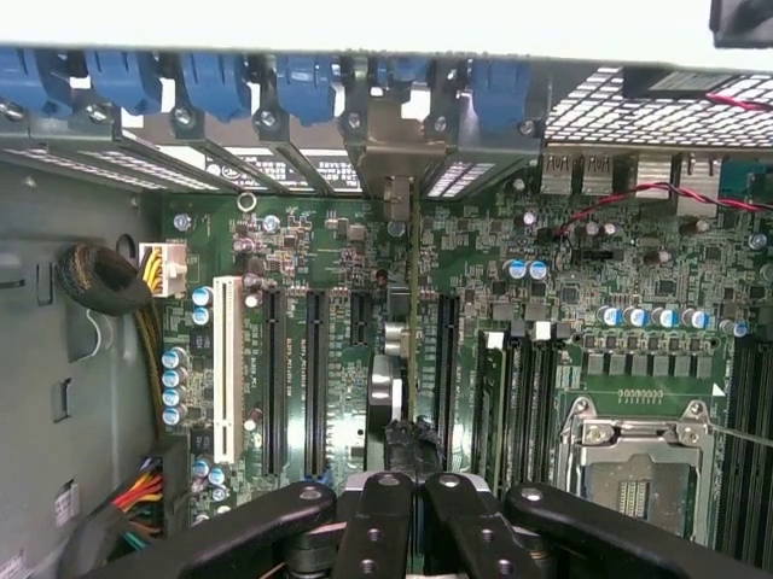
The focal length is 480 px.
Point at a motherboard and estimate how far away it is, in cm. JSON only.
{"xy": [562, 355], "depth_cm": 25.8}
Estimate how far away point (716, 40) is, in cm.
8.2
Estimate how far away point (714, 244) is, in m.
0.253
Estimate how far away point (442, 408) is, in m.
0.259
